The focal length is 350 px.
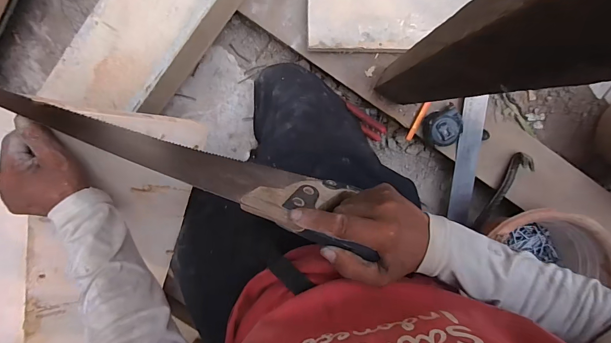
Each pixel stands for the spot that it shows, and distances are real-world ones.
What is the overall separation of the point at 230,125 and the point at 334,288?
0.45 m

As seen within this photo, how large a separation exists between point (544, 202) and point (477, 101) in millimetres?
231

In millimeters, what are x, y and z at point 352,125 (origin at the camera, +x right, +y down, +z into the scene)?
(75, -74, 558)

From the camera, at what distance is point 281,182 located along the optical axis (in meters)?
0.40

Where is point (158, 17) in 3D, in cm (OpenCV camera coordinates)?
(-26.5, -27.8, 61.9)

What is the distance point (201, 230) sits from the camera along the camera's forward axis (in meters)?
0.54

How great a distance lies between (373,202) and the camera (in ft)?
1.11

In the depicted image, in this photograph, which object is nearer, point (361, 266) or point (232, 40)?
point (361, 266)

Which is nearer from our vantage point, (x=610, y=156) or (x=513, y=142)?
(x=513, y=142)

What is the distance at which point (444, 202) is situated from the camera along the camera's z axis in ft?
2.38

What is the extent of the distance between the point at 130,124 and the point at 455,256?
0.41 m

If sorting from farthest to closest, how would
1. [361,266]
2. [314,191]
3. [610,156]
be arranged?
[610,156] → [314,191] → [361,266]

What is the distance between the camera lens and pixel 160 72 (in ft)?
1.72

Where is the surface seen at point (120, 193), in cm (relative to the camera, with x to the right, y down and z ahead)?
(-25.8, 3.0, 47.7)

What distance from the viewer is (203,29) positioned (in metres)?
0.54

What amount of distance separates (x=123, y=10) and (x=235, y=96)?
0.25 metres

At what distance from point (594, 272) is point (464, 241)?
437 mm

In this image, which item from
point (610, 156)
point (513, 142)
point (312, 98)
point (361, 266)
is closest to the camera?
point (361, 266)

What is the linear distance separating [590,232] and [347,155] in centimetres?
43.7

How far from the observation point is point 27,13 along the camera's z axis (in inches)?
26.98

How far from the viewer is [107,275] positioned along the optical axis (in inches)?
14.92

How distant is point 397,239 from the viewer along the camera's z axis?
1.047 feet

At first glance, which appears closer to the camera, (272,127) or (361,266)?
(361,266)
